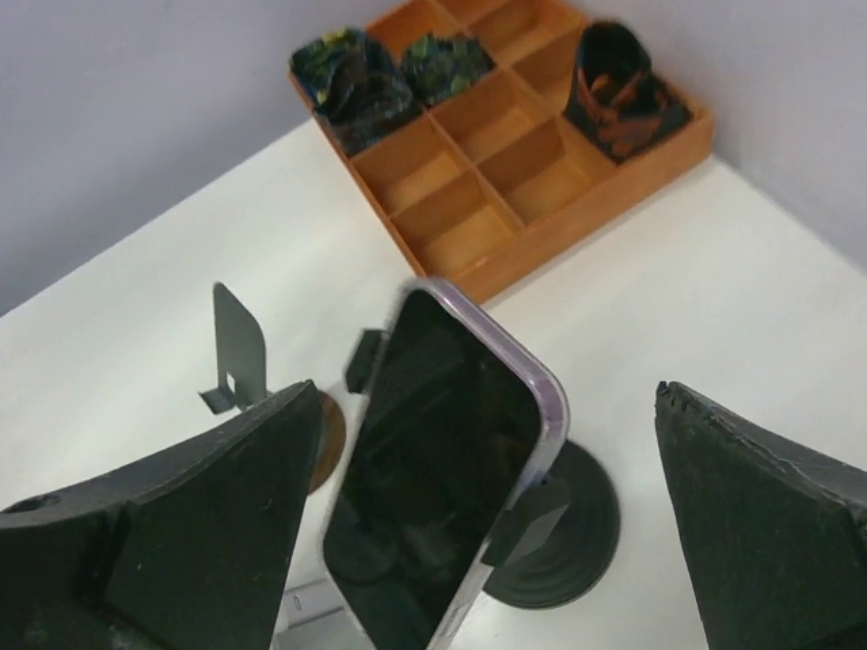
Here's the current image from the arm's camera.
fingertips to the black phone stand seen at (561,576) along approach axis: 28 mm.
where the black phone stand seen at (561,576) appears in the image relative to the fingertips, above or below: Below.
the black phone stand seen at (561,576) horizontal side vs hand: Right.
